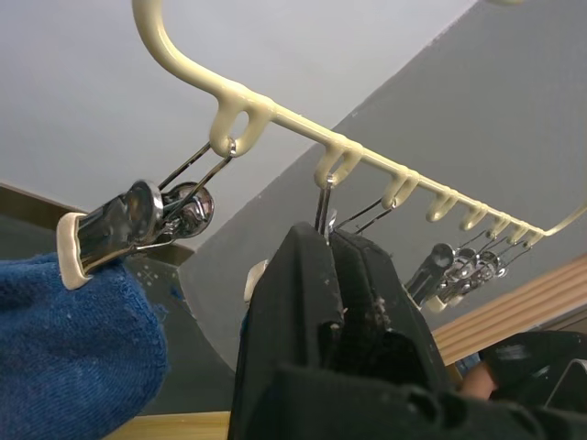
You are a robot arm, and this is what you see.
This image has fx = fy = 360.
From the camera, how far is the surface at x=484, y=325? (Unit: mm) 446 mm
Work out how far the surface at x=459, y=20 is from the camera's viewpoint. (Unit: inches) 31.4 in
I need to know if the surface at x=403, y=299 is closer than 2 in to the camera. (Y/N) N
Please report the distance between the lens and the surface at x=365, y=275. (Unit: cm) 7.4 cm
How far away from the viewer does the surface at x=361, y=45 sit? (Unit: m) 0.850 m
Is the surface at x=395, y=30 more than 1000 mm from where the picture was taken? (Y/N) N
